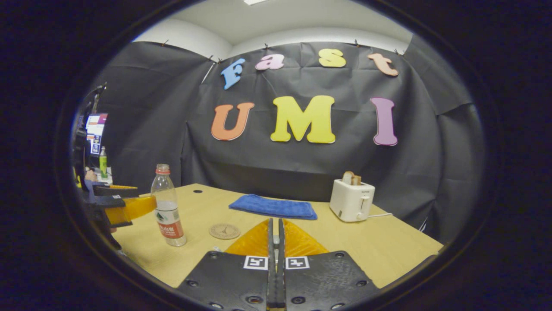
The distance between the lens and the spot at pixel (x=193, y=83) is 97.5 centimetres.
The distance between the lens and the spot at pixel (x=304, y=67) is 80.9 centimetres.
The distance between the lens and the spot at pixel (x=286, y=236) is 10.4 centimetres.
The distance between the lens and the spot at pixel (x=368, y=106) is 61.2 centimetres.
The distance between the lens and the spot at pixel (x=296, y=92) is 79.1 centimetres.
The distance between the lens and the spot at pixel (x=312, y=60) is 79.2 centimetres.
The spot at pixel (x=329, y=239) has a depth from the camera of 33.2 centimetres.
